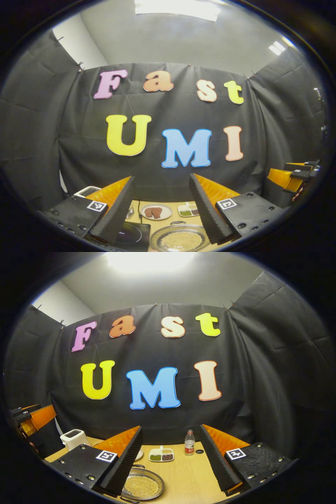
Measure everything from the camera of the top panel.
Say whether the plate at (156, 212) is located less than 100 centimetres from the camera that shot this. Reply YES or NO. YES.
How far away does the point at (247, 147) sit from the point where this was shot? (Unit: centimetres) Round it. 83 centimetres.
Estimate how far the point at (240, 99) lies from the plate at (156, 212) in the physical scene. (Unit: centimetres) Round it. 136 centimetres.
